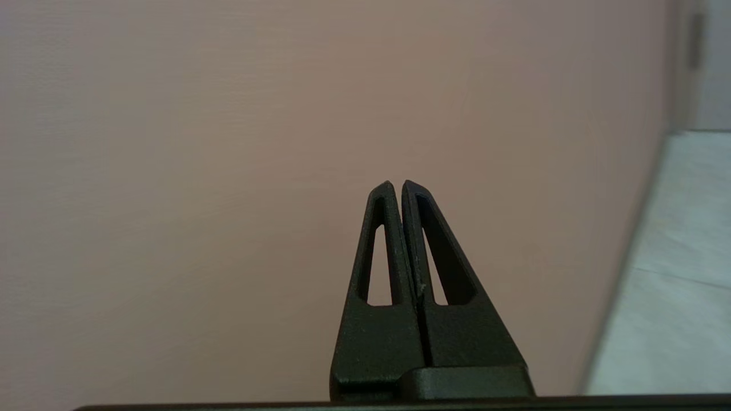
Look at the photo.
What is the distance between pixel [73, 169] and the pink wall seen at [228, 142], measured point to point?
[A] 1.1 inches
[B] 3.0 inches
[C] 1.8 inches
[B] 3.0 inches
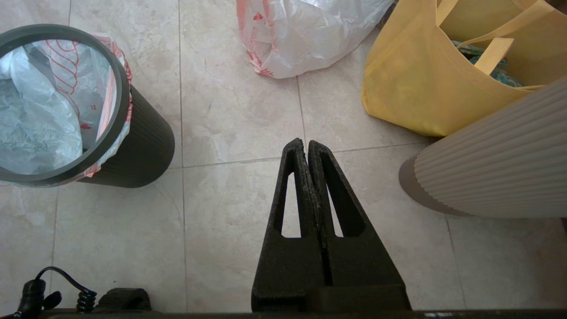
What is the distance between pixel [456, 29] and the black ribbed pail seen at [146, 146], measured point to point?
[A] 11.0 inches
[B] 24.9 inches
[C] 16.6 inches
[B] 24.9 inches
